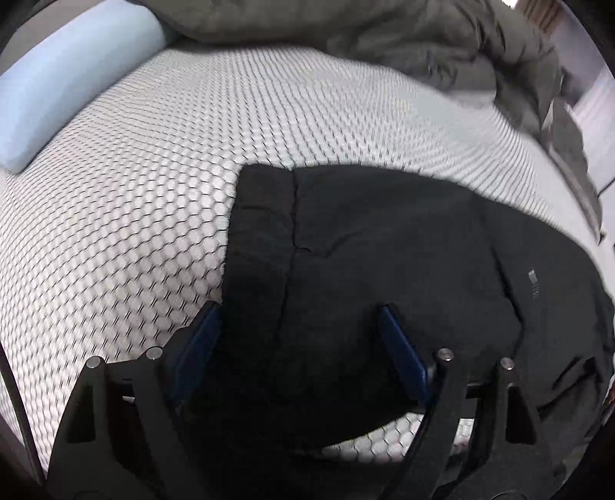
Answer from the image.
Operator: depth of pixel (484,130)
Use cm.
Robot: Roughly 36.2 cm.
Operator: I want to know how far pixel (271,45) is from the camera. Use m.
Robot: That's 0.327 m.
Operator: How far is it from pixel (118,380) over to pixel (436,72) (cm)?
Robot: Somewhere around 60.6 cm.
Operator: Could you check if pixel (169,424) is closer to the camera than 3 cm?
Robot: no
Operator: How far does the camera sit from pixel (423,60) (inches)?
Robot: The camera is 12.6 in from pixel (423,60).
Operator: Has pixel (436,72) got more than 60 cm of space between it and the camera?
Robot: no
